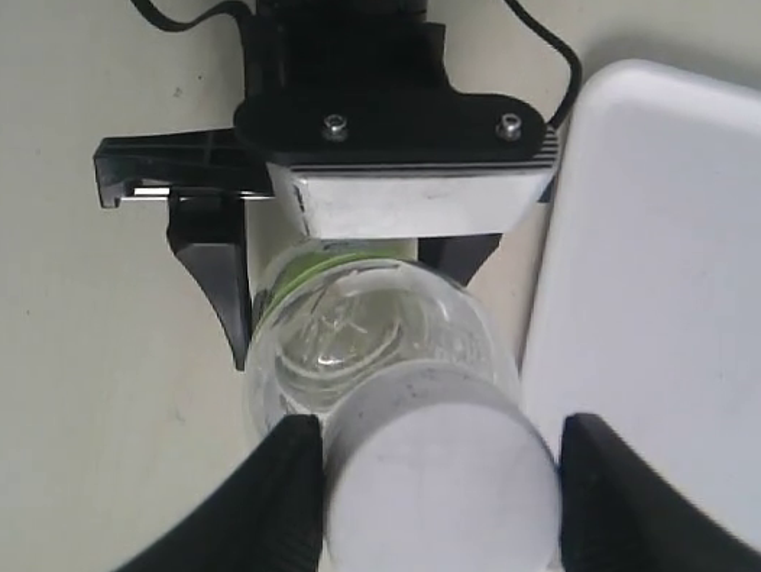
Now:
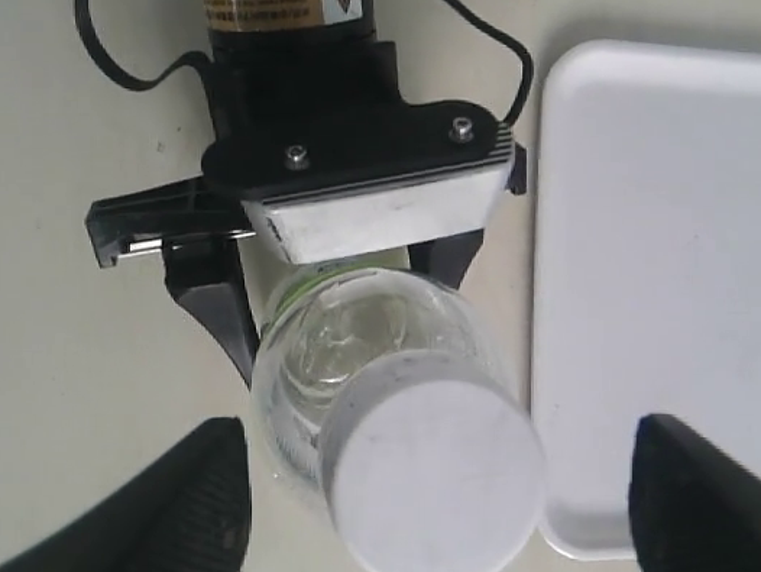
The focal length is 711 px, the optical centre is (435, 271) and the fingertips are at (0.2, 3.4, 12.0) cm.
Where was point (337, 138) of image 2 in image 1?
[380, 114]
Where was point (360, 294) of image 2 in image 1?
[379, 286]
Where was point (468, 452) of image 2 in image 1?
[479, 486]
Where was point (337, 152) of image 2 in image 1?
[378, 130]
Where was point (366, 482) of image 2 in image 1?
[367, 504]
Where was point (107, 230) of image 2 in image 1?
[115, 170]
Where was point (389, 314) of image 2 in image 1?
[398, 309]
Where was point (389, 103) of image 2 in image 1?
[436, 88]
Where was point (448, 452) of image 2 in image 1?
[458, 483]
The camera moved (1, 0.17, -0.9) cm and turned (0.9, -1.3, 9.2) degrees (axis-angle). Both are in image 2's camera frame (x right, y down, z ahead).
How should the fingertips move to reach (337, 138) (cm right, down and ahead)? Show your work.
Same point in image 1: (380, 114)
Lens distortion: small
With the camera's turn undone = (380, 114) rotated by (-0.9, 1.3, -9.2) degrees = (373, 135)
Disparity in x = 373 - 337 = 36 px
Pixels from centre = 373 - 435 = -62 px
Depth = (focal length * move right - pixels from centre * move ahead) / disparity = (711 * 1 - (-62) * (-0.9)) / 36 = (711 - 55.8) / 36 = 655.2 / 36 = 18.2 cm
Right of the camera = (x - centre x) * depth / focal length = (337 - 435) * 18.2 / 711 = -2.5 cm
Down from the camera = (y - centre y) * depth / focal length = (138 - 271) * 18.2 / 711 = -3.4 cm
Offset = (right, down, depth) - fingertips = (-2.5, -3.4, 18.2) - (0.2, 3.4, 12.0) = (-2.7, -6.8, 6.2) cm
If I closed now, would that point be between the fingertips? no
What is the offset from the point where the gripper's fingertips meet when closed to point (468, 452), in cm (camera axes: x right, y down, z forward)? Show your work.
Same point in image 1: (479, 486)
Lens distortion: small
With the camera's turn undone = (479, 486) rotated by (-0.9, 1.3, -9.2) degrees = (530, 488)
Disparity in x = 530 - 468 = 62 px
Pixels from centre = 530 - 435 = 95 px
Depth = (focal length * move right - pixels from centre * move ahead) / disparity = (711 * 1 - 95 * (-0.9)) / 62 = (711 - (-85.5)) / 62 = 796.5 / 62 = 12.8 cm
Right of the camera = (x - centre x) * depth / focal length = (468 - 435) * 12.8 / 711 = 0.6 cm
Down from the camera = (y - centre y) * depth / focal length = (452 - 271) * 12.8 / 711 = 3.3 cm
Offset = (right, down, depth) - fingertips = (0.6, 3.3, 12.8) - (0.2, 3.4, 12.0) = (0.4, -0.1, 0.8) cm
If I closed now, would that point be between the fingertips? maybe
